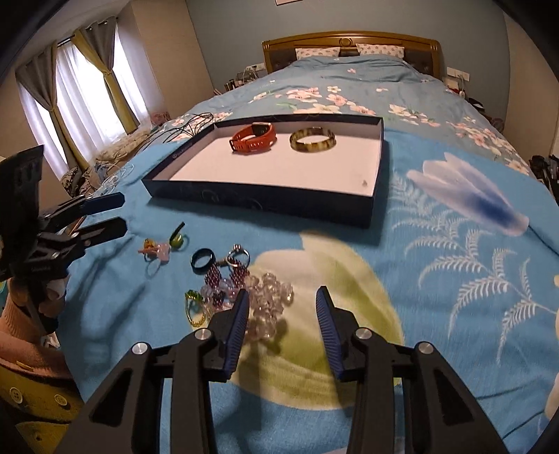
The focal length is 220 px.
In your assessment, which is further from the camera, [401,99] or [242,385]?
[401,99]

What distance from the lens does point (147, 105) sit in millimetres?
1939

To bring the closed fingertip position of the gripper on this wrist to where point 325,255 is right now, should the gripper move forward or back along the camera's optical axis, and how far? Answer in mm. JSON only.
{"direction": "forward", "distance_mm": 22}

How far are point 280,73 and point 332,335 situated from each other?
1906mm

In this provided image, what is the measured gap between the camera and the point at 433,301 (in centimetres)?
10.8

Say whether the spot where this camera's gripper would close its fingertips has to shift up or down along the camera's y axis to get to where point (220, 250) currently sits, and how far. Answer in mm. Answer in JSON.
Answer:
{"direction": "up", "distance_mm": 29}

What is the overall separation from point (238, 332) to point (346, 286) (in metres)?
0.076

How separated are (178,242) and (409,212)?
21.4 centimetres

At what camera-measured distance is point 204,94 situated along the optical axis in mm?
2266

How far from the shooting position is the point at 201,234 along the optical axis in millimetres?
195

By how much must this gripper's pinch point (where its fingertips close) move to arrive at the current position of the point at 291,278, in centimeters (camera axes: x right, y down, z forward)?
(0.6, -1.1, 1.6)

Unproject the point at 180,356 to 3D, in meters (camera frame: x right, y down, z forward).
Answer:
(-0.035, 0.040, 0.061)

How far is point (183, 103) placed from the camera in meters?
2.081

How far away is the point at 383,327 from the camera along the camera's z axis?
0.108 metres

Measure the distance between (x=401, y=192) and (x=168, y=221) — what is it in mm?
248

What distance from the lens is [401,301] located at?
0.380 ft

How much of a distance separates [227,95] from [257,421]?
147.2 centimetres

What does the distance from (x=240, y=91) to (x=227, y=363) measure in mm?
1465

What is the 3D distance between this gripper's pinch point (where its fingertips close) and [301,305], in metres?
0.013

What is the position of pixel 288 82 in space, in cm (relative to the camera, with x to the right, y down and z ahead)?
(3.9, -77.6, 83.3)

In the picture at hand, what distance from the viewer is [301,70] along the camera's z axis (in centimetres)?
129.9

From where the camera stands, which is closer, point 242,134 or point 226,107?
point 242,134

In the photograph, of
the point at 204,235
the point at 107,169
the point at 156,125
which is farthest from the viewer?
the point at 156,125

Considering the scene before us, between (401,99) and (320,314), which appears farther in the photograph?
(401,99)

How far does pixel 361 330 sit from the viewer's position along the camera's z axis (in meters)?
0.078

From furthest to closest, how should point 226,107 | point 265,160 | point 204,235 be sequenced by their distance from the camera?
point 226,107 > point 265,160 > point 204,235

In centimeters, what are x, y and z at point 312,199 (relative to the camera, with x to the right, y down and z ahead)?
(2.4, -3.3, 16.0)
